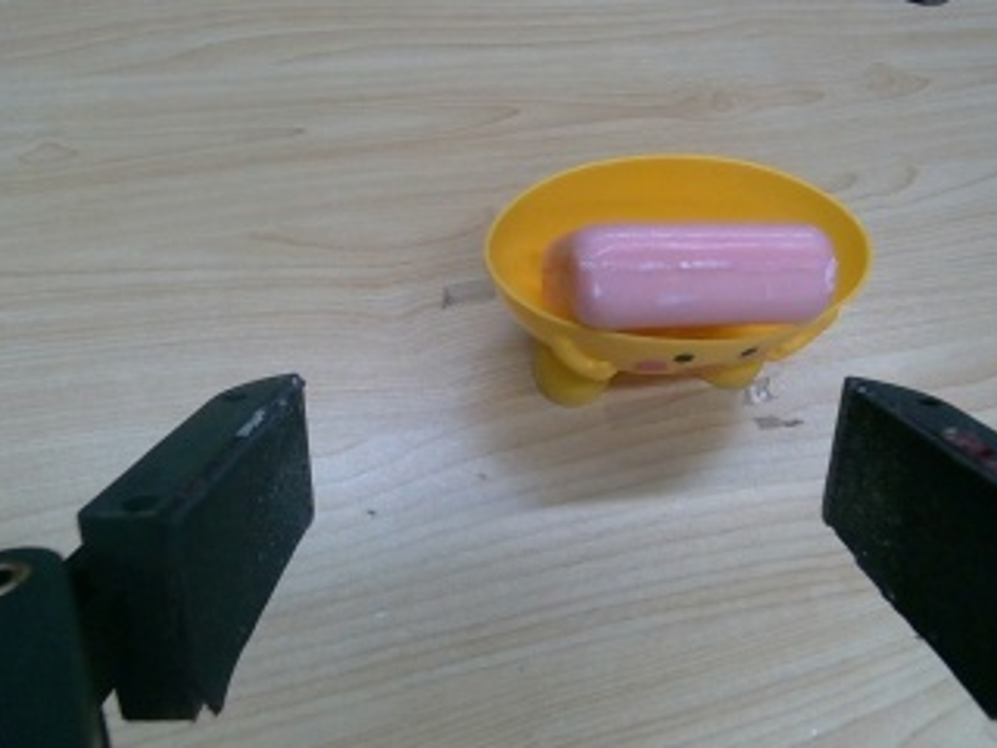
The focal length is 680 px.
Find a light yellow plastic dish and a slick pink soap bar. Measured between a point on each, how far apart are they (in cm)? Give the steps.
Light yellow plastic dish: pixel (531, 247), depth ≈ 22.4 cm
Slick pink soap bar: pixel (696, 275), depth ≈ 18.4 cm
Difference across the image ≈ 4.6 cm
Depth difference = 22.4 - 18.4 = 4.0 cm
Straight-line distance = sqrt(difference across the image^2 + depth difference^2) = sqrt(4.6^2 + 4.0^2) = 6.1 cm
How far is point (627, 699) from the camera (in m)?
0.198
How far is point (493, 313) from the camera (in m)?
0.261
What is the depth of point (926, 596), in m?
0.079
